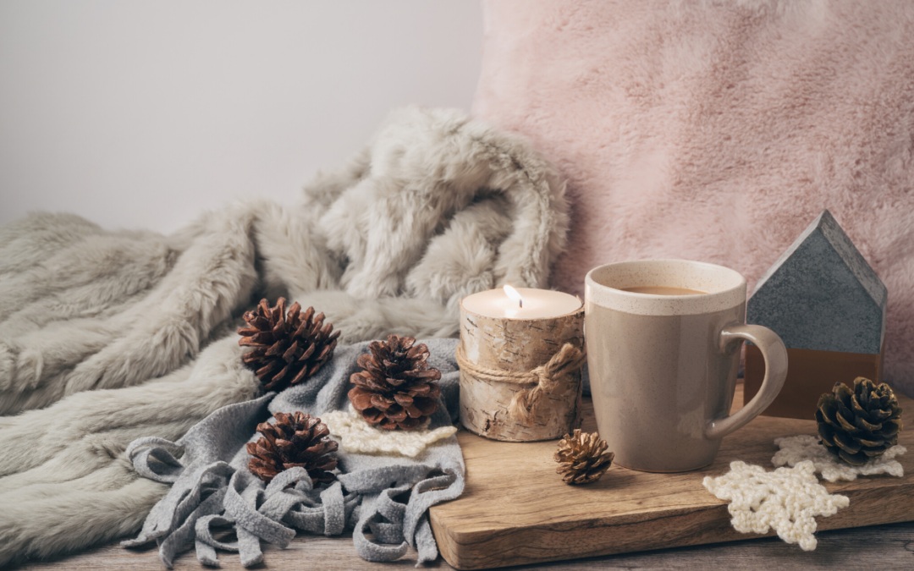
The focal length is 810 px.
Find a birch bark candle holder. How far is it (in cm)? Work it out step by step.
Pixel: (521, 363)
Endpoints: (519, 441), (523, 288)
Apparent size = √((523 - 519)² + (441 - 288)²) = 153 px
Real size ≈ 9.7 cm
Depth = focal length × real size / apparent size = 810 × 9.7 / 153 = 51.4 cm
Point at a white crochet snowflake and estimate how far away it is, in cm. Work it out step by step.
Pixel: (775, 501)
Endpoints: (702, 482), (846, 506)
Apparent size = √((846 - 702)² + (506 - 482)²) = 146 px
Real size ≈ 7.7 cm
Depth = focal length × real size / apparent size = 810 × 7.7 / 146 = 42.7 cm
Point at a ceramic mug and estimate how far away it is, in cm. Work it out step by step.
Pixel: (672, 360)
Endpoints: (664, 260), (679, 469)
Apparent size = √((679 - 664)² + (469 - 260)²) = 210 px
Real size ≈ 11.9 cm
Depth = focal length × real size / apparent size = 810 × 11.9 / 210 = 45.9 cm
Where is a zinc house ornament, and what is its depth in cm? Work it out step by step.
Pixel: (819, 318)
Endpoints: (799, 417), (834, 217)
Apparent size = √((834 - 799)² + (417 - 217)²) = 203 px
Real size ≈ 13.3 cm
Depth = focal length × real size / apparent size = 810 × 13.3 / 203 = 53.1 cm
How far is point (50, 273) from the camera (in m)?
0.65
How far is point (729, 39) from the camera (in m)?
0.61
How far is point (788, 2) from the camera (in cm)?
61.6
